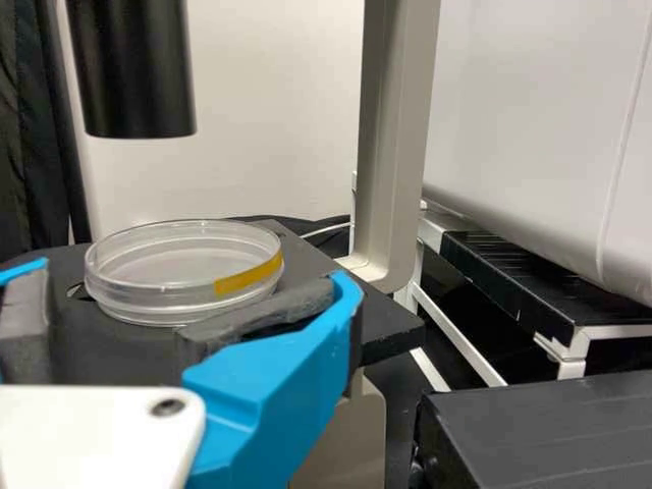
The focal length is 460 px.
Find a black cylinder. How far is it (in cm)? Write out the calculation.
Pixel: (129, 43)
Edge pixels: (78, 72), (189, 63)
Apparent span = sqrt((189 - 78)**2 + (72 - 63)**2) = 111 px
True span ~ 4.0 cm
Depth = focal length * true span / apparent span = 460 * 4.0 / 111 = 16.6 cm
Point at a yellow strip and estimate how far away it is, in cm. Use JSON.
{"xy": [236, 284], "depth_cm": 18.8}
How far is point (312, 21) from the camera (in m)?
0.77
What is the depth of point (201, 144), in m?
0.79
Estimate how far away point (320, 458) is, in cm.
23.1
